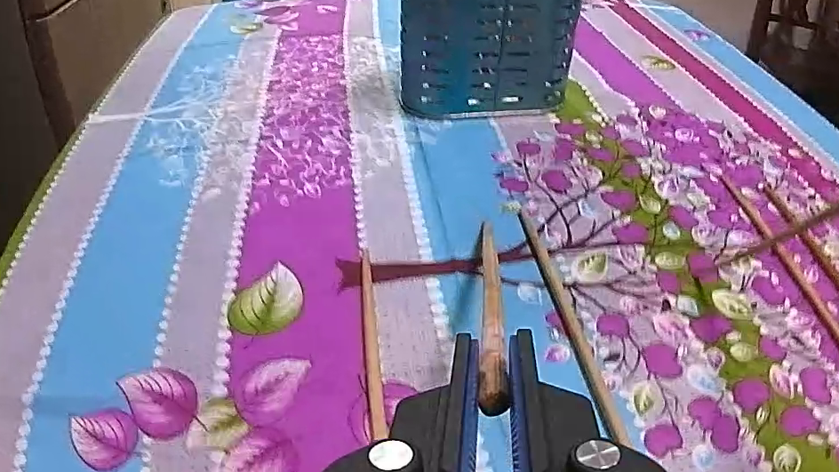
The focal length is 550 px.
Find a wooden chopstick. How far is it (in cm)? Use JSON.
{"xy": [547, 267], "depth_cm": 31.8}
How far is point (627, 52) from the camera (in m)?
0.617
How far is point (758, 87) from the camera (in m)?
0.588
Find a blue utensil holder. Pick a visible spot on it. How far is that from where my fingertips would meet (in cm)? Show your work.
Where the fingertips would meet: pixel (488, 347), depth: about 13.1 cm
Blue utensil holder: pixel (489, 6), depth: about 39.9 cm
Ahead = object depth - fingertip depth = 39.9 - 13.1 = 26.8 cm
Right of the fingertips: about 0.0 cm
Down from the fingertips: about -18.6 cm
Straight-line distance = sqrt(ahead^2 + right^2 + down^2) = sqrt(26.8^2 + 0.0^2 + (-18.6)^2) = 32.6 cm
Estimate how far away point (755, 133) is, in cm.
49.1
